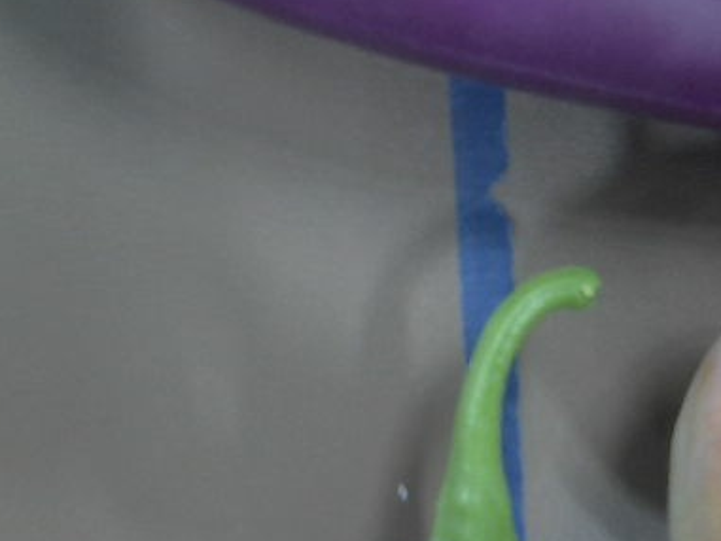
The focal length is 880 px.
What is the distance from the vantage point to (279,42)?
0.186 m

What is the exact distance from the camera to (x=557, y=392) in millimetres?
193

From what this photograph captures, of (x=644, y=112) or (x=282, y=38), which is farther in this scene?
(x=282, y=38)

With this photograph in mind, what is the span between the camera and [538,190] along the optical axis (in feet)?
0.618

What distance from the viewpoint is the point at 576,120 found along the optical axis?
186 millimetres

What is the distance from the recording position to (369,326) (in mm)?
193

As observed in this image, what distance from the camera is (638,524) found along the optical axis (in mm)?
196

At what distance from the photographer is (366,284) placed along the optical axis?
19.2 cm

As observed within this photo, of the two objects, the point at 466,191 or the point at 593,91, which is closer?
the point at 593,91

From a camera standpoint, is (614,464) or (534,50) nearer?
(534,50)

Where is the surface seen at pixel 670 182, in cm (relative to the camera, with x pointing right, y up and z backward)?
(6.7, 1.9, -18.7)

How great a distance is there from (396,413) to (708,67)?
0.096m

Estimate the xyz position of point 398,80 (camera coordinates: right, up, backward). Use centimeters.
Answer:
(0.8, 4.0, -18.6)

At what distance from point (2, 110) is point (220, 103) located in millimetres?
46

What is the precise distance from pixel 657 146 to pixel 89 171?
0.398 feet

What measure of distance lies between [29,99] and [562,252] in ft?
0.388

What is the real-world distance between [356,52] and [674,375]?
0.325ft

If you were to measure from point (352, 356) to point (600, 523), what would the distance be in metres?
0.068

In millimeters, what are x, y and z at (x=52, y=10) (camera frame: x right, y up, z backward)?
(-64, 54, -187)

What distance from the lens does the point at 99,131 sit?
19.0 centimetres

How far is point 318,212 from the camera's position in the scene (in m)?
0.190
